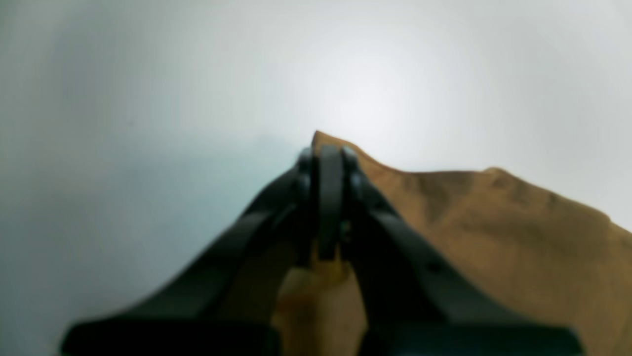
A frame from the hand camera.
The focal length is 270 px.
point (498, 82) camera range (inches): 5.8
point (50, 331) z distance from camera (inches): 4.8
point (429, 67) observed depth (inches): 5.7
